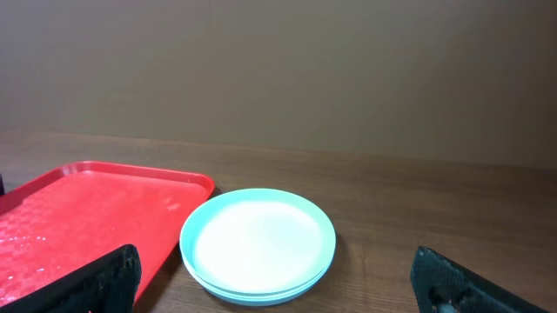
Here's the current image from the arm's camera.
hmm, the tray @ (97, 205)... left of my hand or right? left
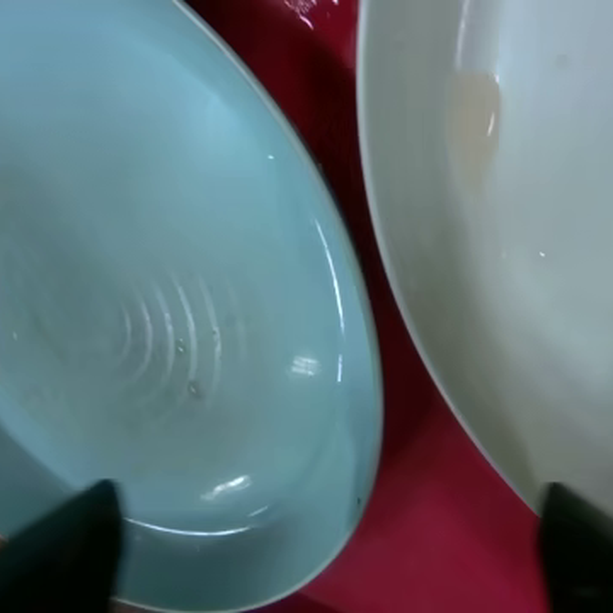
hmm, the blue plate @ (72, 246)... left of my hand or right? left
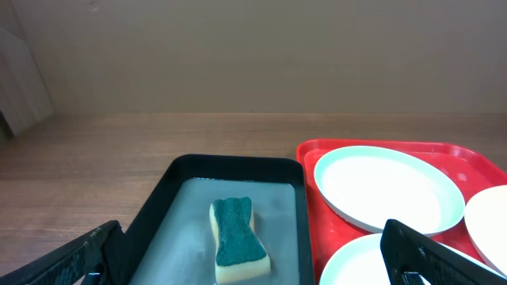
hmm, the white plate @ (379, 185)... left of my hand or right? right
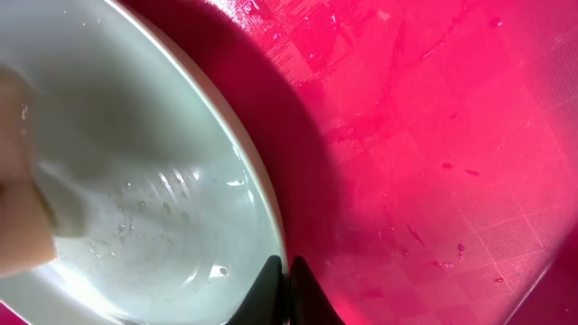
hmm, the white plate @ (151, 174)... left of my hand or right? left
